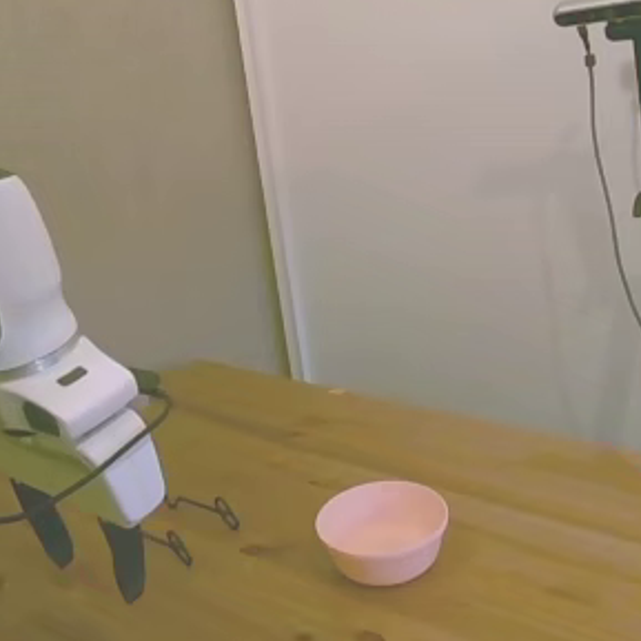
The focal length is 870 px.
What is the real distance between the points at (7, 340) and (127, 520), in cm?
14.9
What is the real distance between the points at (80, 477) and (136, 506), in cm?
4.9
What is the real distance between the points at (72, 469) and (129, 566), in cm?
10.0
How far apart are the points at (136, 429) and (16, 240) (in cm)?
15.2
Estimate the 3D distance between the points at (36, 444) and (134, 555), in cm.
11.4
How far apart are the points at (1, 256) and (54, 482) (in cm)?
18.7
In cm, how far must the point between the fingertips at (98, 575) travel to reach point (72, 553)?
4.0
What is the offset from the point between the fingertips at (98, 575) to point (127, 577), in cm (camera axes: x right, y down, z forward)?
3.4, -1.4, -4.3
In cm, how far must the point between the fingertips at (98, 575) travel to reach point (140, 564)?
5.8
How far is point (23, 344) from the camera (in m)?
0.59
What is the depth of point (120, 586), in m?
0.67
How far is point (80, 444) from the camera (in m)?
0.58
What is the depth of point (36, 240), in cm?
58.9
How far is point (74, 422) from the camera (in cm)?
57.3
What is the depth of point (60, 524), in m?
0.72
